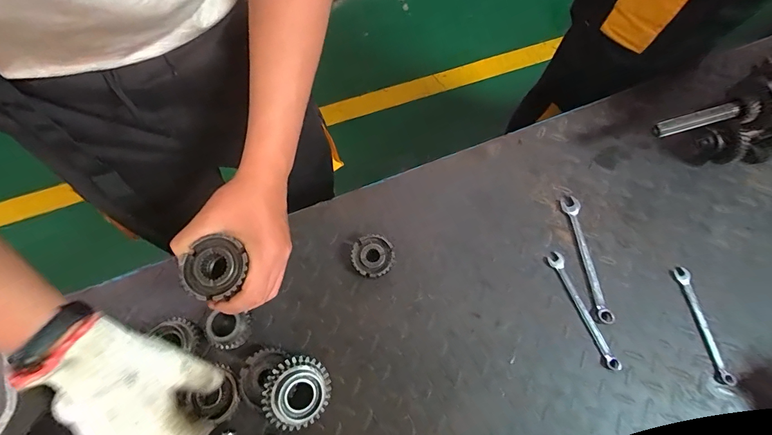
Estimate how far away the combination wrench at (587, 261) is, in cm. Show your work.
Edges: (567, 194), (607, 324)
Real span across the view ~ 18.7 cm
Span in pixels = sqrt((607 - 567)**2 + (324 - 194)**2) = 136 px
Focal length ~ 370 px
Depth = focal length * real span / span in pixels = 370 * 18.7 / 136 = 50.9 cm
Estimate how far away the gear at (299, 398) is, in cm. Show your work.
Edges: (295, 354), (295, 431)
Real span across the view ~ 8.9 cm
Span in pixels = 431 - 354 = 77 px
Depth = focal length * real span / span in pixels = 370 * 8.9 / 77 = 42.8 cm
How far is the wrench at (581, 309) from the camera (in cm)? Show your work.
Edges: (550, 251), (614, 370)
Real span across the view ~ 17.9 cm
Span in pixels = sqrt((614 - 550)**2 + (370 - 251)**2) = 135 px
Depth = focal length * real span / span in pixels = 370 * 17.9 / 135 = 49.1 cm
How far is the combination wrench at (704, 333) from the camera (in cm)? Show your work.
Edges: (676, 266), (729, 386)
Real span across the view ~ 17.1 cm
Span in pixels = sqrt((729 - 676)**2 + (386 - 266)**2) = 131 px
Depth = focal length * real span / span in pixels = 370 * 17.1 / 131 = 48.3 cm
